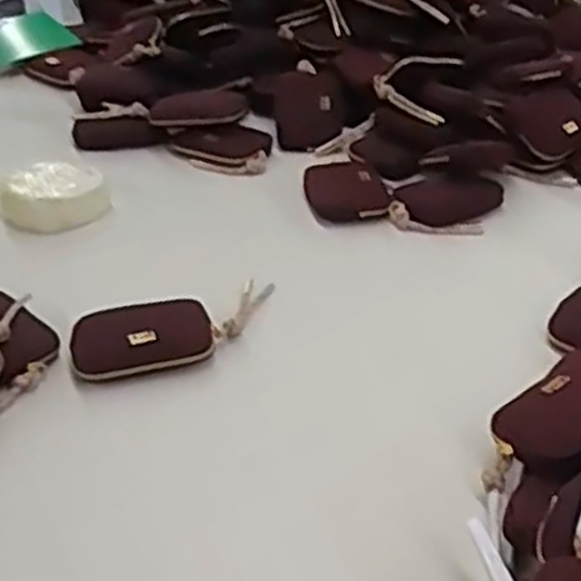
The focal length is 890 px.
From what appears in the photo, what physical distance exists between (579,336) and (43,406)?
1.492 ft

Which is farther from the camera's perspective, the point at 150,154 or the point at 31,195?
the point at 150,154

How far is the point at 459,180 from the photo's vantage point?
1024 mm

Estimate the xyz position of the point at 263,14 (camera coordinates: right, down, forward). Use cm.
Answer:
(-3.9, -39.5, 127.6)

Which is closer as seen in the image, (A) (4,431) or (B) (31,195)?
(A) (4,431)

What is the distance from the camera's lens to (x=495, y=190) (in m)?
0.977

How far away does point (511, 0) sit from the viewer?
128.7 centimetres

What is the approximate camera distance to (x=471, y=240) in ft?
3.108

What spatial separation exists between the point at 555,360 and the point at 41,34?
1037mm

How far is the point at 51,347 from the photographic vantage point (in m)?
0.780

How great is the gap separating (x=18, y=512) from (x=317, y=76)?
720mm

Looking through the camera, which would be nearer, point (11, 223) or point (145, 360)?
point (145, 360)

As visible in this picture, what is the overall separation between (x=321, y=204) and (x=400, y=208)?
8.8 centimetres

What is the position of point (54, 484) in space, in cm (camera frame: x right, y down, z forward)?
(-17.7, 14.5, 68.0)

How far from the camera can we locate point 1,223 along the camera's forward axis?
958mm

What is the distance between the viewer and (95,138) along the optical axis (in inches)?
44.59

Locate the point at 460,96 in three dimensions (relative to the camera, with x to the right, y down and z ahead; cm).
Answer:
(20.8, -23.6, 107.9)

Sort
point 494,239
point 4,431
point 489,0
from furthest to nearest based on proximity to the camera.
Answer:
point 489,0, point 494,239, point 4,431

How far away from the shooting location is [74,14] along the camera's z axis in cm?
159.1

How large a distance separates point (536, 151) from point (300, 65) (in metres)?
0.348

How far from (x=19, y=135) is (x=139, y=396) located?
61.5 centimetres

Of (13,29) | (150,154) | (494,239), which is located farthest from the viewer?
(13,29)

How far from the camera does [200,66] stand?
1.230 metres
